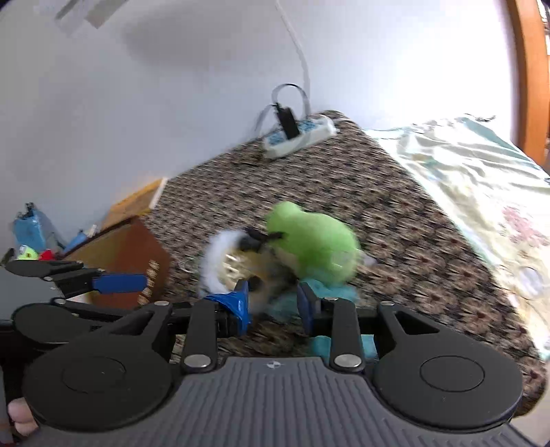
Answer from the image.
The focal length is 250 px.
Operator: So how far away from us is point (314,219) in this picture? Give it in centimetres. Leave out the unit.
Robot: 26.7
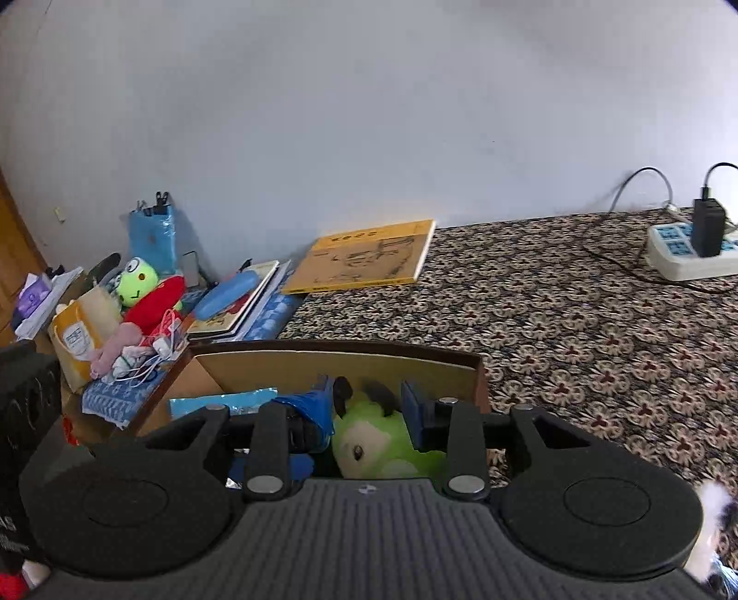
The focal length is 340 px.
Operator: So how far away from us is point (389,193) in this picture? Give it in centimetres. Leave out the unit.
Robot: 62.1
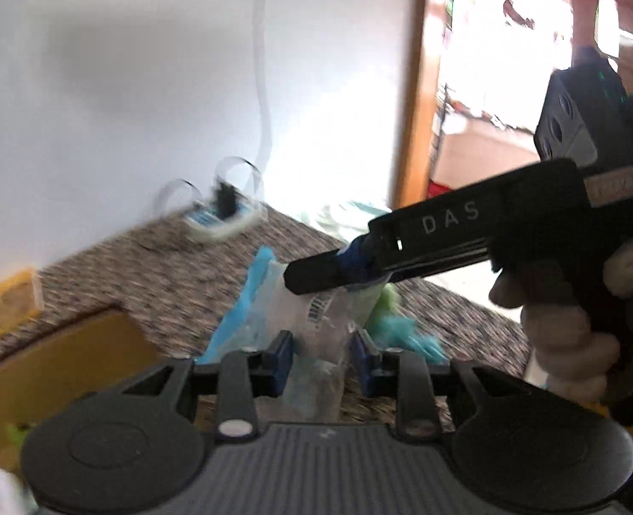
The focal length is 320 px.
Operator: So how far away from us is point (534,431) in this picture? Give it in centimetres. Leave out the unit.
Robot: 4.9
